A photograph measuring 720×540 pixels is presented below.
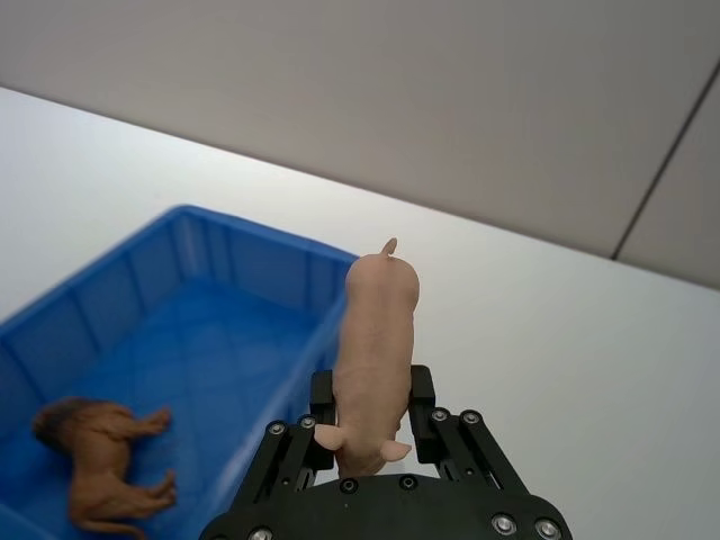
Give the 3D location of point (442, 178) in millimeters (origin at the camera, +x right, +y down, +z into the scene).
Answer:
(101, -110, 526)

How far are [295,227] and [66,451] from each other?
0.984ft

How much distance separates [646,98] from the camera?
400mm

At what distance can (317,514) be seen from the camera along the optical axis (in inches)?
4.20

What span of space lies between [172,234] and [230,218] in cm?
5.0

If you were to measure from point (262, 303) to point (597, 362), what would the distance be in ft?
0.950

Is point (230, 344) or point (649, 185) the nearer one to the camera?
point (230, 344)

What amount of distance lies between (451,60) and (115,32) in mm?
461

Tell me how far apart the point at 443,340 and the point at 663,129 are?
28.6cm

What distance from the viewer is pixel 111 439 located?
0.248 metres

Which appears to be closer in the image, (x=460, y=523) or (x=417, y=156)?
(x=460, y=523)

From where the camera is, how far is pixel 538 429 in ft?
1.039

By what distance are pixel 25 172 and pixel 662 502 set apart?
27.68 inches

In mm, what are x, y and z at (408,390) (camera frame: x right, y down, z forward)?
(19, 44, 162)

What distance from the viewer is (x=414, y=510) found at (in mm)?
106

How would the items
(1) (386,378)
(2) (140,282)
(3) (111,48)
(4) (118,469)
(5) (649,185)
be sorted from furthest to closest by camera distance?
(3) (111,48) → (5) (649,185) → (2) (140,282) → (4) (118,469) → (1) (386,378)

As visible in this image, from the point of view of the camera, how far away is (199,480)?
266mm

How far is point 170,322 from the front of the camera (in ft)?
1.176

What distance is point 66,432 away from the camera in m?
0.247

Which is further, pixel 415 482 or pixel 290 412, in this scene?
pixel 290 412

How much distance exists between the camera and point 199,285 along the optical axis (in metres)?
0.394

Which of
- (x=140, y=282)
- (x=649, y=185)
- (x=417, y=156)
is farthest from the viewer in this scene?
(x=417, y=156)

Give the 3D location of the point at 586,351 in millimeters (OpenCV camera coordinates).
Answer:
(198, 70, 379)
